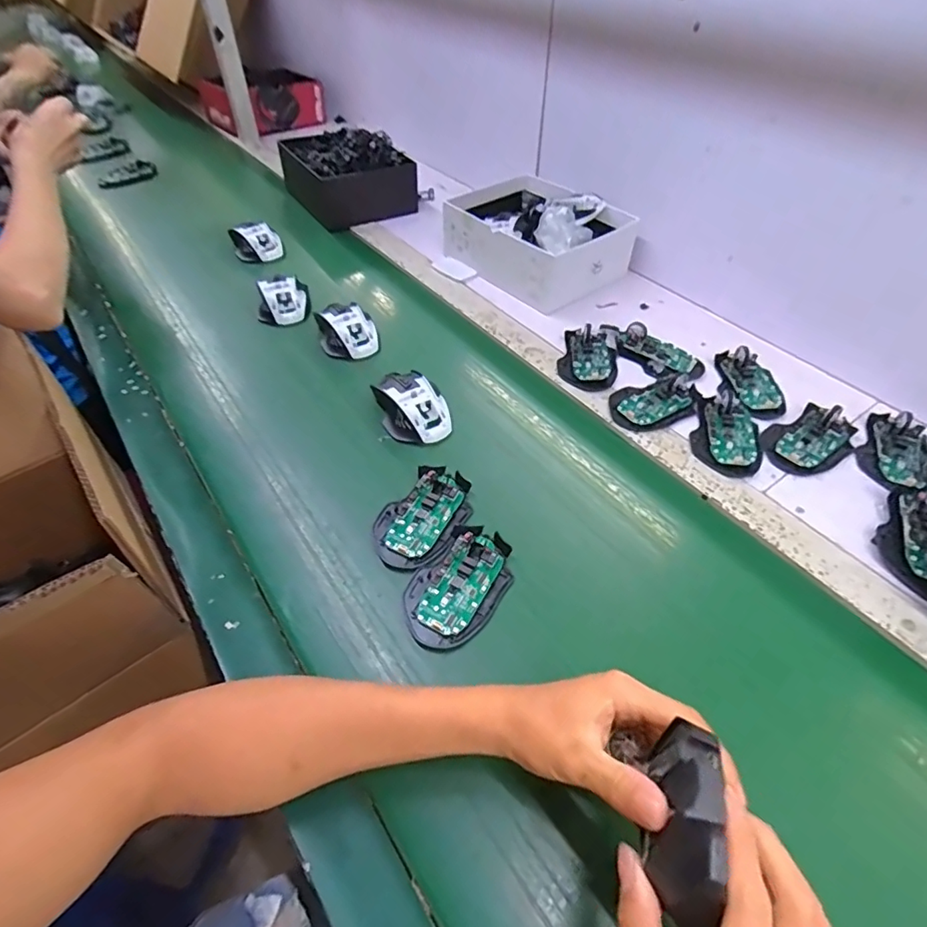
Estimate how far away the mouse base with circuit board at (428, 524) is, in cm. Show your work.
Opposite edges: (460, 475), (383, 563)
Physical size ≈ 11.2 cm
Size in pixels = √((460 - 383)² + (563 - 475)²) = 117 px
Focal length ≈ 530 px
Depth = focal length × physical size / size in pixels = 530 × 11.2 / 117 = 50.7 cm
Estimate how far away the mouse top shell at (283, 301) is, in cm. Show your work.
Opposite edges: (259, 306), (311, 306)
Physical size ≈ 7.2 cm
Size in pixels = 311 - 259 = 52 px
Depth = focal length × physical size / size in pixels = 530 × 7.2 / 52 = 73.4 cm
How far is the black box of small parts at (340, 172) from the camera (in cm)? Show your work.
Opposite edges: (287, 189), (415, 163)
Physical size ≈ 24.6 cm
Size in pixels = √((415 - 287)² + (189 - 163)²) = 131 px
Depth = focal length × physical size / size in pixels = 530 × 24.6 / 131 = 99.5 cm
